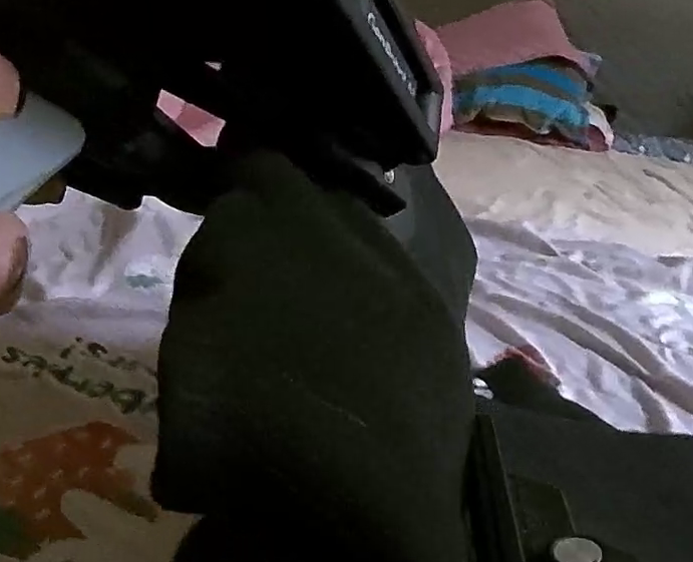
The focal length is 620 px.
Is point [640, 25] more distant from the camera than 110 centimeters?
Answer: Yes.
I need to know if point [397, 227] is closer than 7.2 centimeters to the camera.
Answer: No.
quick check: point [90, 307] or point [565, 260] closer to cam?
Answer: Pretty sure it's point [90, 307].
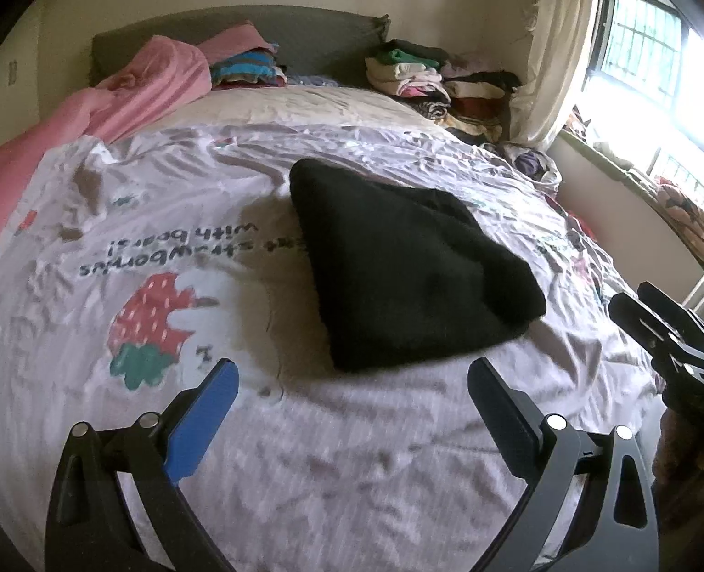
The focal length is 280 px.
Is point [232, 286] more distant from the camera than 13 centimeters?
Answer: Yes.
I need to know if point [245, 53] is closer than 300 centimeters to the camera.
Answer: Yes.
quick check: point [271, 489] or point [450, 195] closer to cam?
Answer: Pretty sure it's point [271, 489].
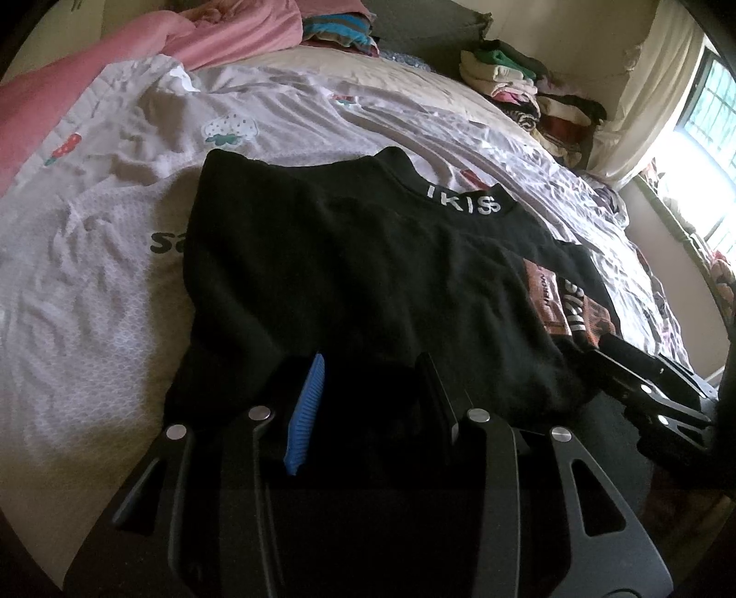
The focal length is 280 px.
Is point [170, 313] more distant from the camera than 20 centimeters?
Answer: No.
I need to know if point [180, 336] is closer than 7.5 centimeters to the camera.
Answer: No.
quick check: point [132, 384] or point [487, 264] closer to cam?
Answer: Pretty sure it's point [132, 384].
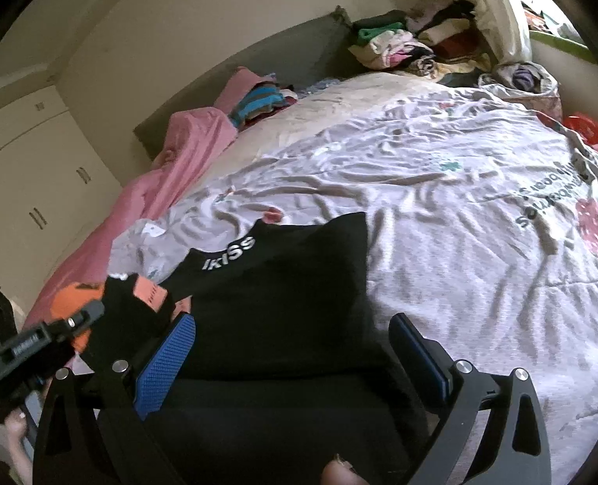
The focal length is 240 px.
Is point [205, 124] more distant from the camera than 300 centimeters?
Answer: No.
I need to know if point [335, 232] is closer than 50 centimeters to the camera.
Answer: Yes.
quick check: point [131, 177] or point [282, 153] closer to cam?
Answer: Pretty sure it's point [282, 153].
